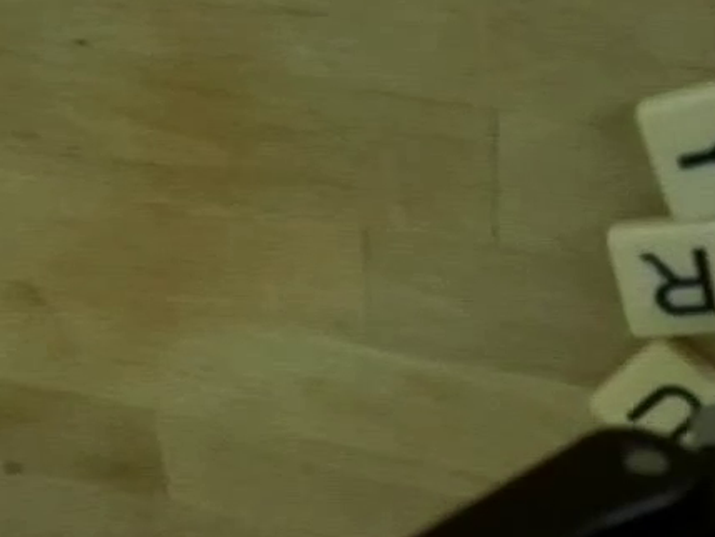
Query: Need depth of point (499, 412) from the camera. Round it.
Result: Around 20cm.
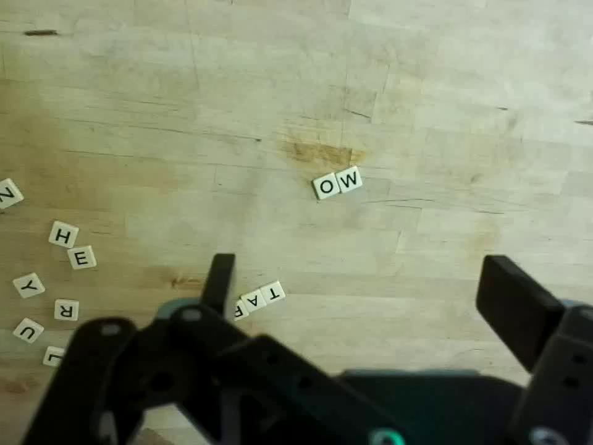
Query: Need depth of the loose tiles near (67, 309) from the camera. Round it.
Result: Around 38cm.
